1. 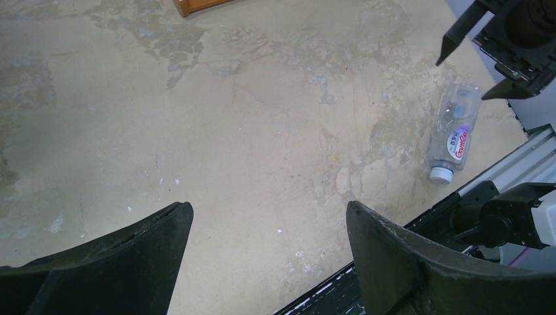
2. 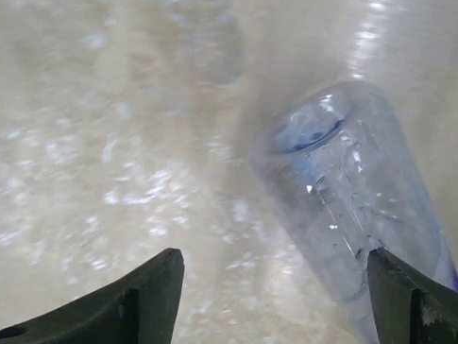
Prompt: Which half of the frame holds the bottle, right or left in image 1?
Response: Right.

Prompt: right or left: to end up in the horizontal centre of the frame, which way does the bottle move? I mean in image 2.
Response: Left.

